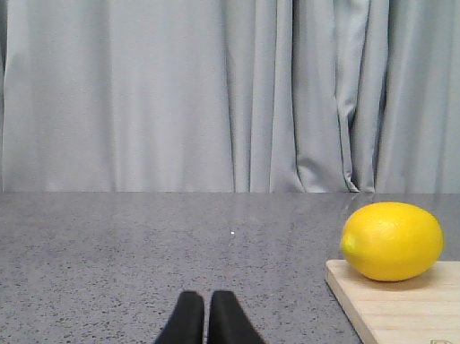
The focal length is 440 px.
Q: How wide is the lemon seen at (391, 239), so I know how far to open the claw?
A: Around 7.8 cm
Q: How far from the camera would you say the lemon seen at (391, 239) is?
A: Around 34.1 cm
